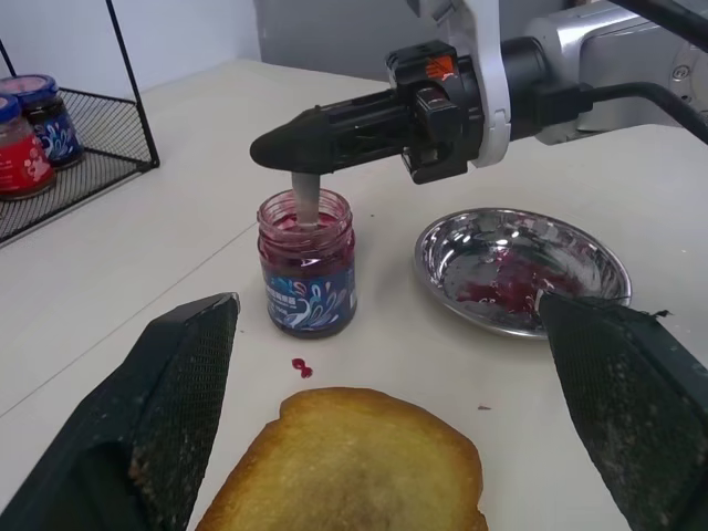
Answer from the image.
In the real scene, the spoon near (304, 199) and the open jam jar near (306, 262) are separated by 3.5 cm, point to point.
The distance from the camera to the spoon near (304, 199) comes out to 23.8 cm.
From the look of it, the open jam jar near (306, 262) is 23.4 cm from the camera.
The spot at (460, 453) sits 19.2 cm from the camera.
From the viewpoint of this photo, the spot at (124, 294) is 30.7 cm away.
